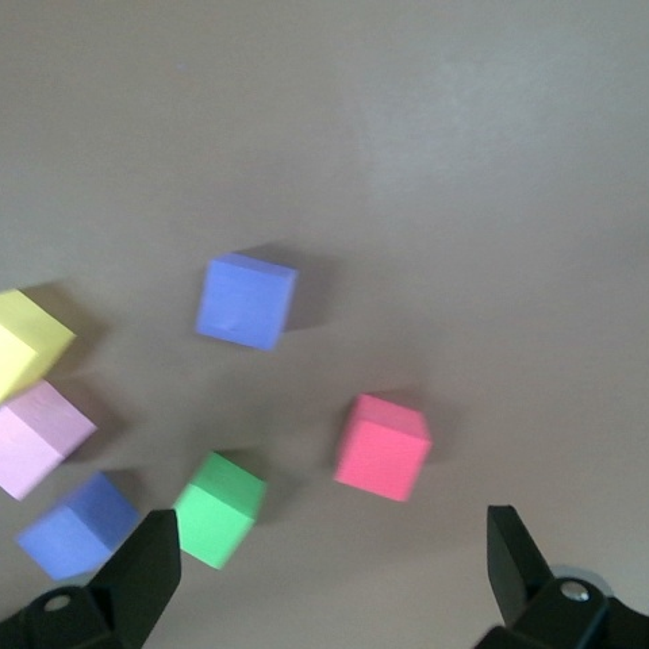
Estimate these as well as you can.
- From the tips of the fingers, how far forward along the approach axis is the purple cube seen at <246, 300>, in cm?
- Around 24.7 cm
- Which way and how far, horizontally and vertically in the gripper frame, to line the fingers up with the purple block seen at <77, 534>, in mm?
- Left 237 mm, down 152 mm
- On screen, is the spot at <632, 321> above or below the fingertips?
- Above
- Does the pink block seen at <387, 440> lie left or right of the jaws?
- Right
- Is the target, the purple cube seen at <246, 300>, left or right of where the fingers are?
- Left
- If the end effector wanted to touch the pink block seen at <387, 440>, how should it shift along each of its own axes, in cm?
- Right 2.9 cm, down 6.4 cm, forward 26.0 cm
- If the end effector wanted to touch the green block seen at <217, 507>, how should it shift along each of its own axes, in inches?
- Left 4.5 in, down 4.9 in, forward 10.5 in
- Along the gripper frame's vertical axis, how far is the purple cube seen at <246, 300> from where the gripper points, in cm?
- Up 5.1 cm
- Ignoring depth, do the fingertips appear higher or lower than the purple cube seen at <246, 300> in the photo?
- Lower
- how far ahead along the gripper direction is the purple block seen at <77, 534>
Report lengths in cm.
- Around 27.0 cm
